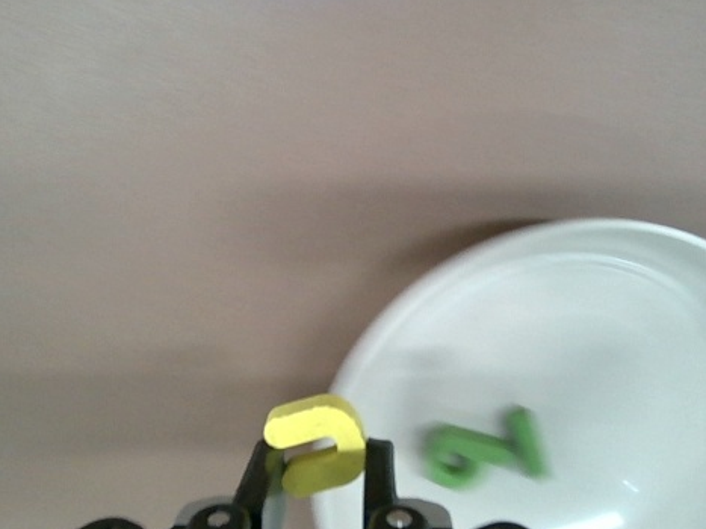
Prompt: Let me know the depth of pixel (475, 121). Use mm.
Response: Approx. 213 mm

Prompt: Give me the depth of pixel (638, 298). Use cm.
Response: Approx. 22.5 cm

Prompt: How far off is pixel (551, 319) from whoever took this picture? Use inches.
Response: Approx. 9.0 in

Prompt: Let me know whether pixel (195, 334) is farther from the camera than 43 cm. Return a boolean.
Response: False

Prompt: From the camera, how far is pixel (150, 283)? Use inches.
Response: Approx. 8.8 in

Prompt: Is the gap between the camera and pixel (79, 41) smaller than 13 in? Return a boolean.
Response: True

